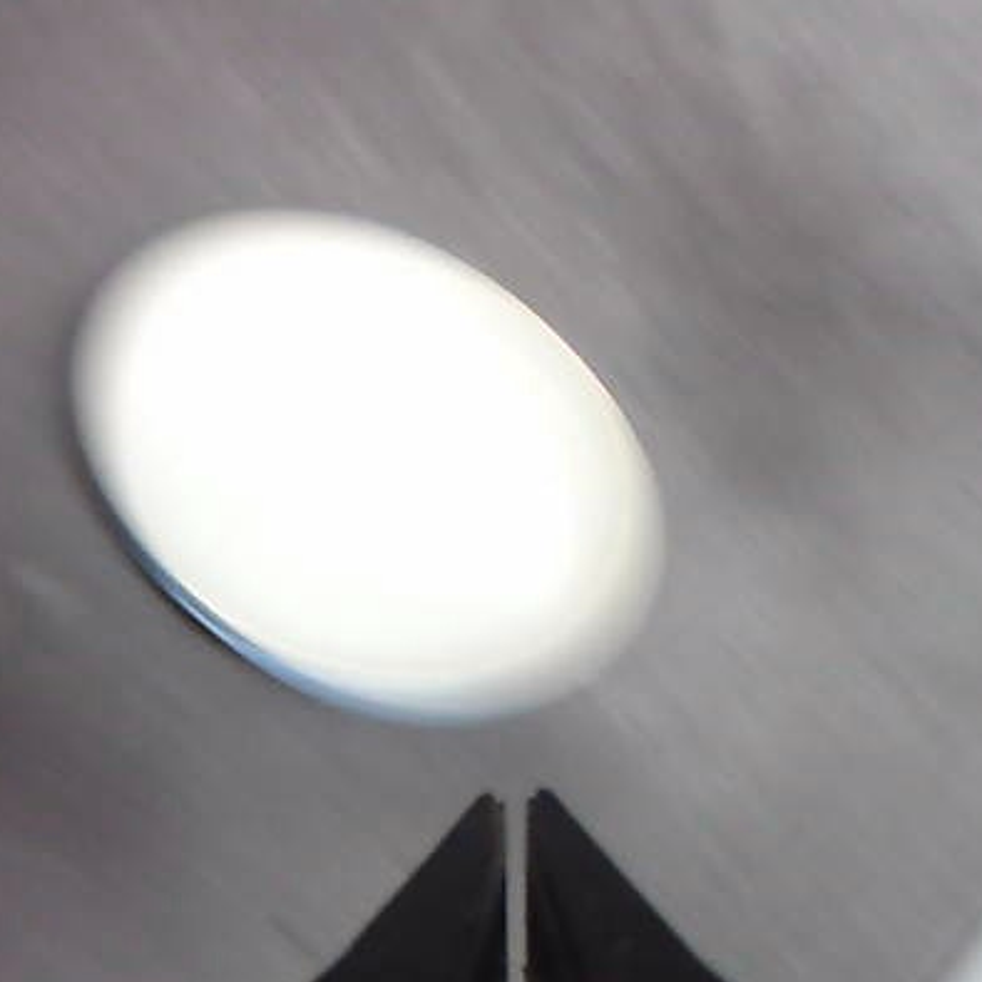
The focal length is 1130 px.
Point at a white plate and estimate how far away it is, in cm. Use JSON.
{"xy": [364, 456], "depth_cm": 44.3}
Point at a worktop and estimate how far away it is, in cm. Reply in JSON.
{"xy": [898, 456], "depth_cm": 56.2}
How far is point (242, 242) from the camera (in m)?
0.481
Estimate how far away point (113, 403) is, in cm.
41.9
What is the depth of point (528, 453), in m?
0.470
